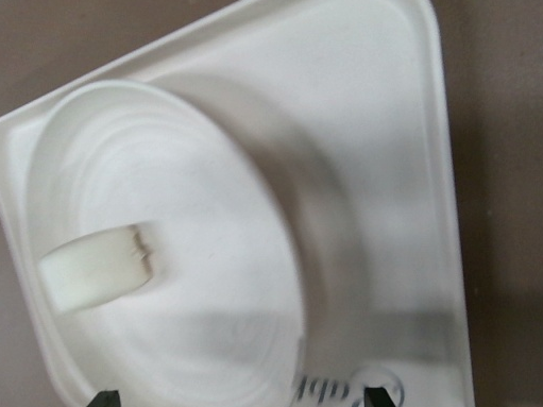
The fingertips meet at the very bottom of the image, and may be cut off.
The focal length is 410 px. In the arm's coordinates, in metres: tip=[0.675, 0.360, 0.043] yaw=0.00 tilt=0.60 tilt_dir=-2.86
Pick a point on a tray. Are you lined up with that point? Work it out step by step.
Tray: pixel (321, 80)
Going straight down, the gripper lands at: (297, 348)
Error right in the picture ≈ 0.011 m
Error up in the picture ≈ 0.121 m
Picture right, in the arm's axes = (cos(yaw), sin(yaw)) = (cos(0.00), sin(0.00)) = (1.000, 0.000)
Picture up, in the arm's axes = (-sin(yaw), cos(yaw)) = (0.000, 1.000)
Move = error right · picture right + error up · picture up = 0.011 · (1.000, 0.000) + 0.121 · (0.000, 1.000) = (0.011, 0.121) m
Target = tip + move = (0.675, 0.360) + (0.011, 0.121) = (0.686, 0.481) m
Length of the move = √(0.011² + 0.121²) = 0.121 m
Lined up (within 0.02 m)? 0.121 ≥ 0.02, so no
